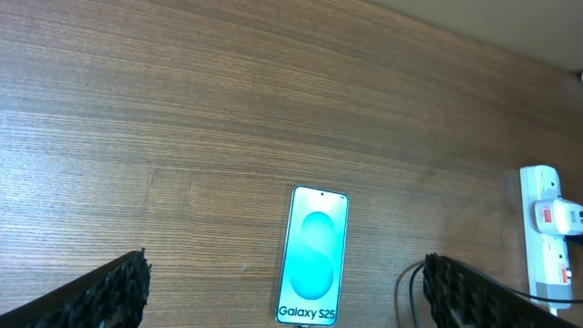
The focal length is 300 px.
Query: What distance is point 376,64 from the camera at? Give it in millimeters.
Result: Depth: 421 millimeters.
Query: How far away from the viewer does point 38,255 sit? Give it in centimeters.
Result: 25.6 centimeters.
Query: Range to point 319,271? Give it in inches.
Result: 12.8 inches or so.
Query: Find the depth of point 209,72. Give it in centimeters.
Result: 33.9 centimeters or so.
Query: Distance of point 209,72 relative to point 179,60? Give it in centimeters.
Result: Estimated: 3.4 centimeters.
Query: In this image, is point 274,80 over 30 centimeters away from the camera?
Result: yep
